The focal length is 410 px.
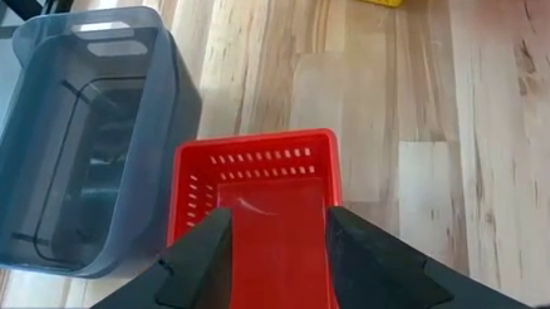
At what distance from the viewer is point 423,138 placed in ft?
1.041

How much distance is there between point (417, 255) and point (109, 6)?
464 mm

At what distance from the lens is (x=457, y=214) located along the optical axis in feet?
0.958

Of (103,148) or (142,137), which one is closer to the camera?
(142,137)

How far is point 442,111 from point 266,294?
0.193 meters

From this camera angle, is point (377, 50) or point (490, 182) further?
point (377, 50)

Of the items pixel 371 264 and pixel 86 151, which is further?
pixel 86 151

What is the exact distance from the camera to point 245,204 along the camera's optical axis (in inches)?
12.66

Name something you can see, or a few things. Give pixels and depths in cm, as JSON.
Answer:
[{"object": "red basket", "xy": [263, 222], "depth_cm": 31.4}]

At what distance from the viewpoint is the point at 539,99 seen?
1.019 feet

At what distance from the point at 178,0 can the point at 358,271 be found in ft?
1.338

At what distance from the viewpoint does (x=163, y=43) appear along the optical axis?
28.8 centimetres

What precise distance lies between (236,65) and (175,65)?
8.4 centimetres

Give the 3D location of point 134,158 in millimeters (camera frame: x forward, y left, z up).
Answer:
(250, 88, -3)

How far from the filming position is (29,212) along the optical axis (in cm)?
32.3

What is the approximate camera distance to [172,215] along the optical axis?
0.267m

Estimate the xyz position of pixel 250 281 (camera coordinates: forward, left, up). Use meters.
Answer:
(0.300, 0.019, -0.094)

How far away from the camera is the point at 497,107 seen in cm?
31.5
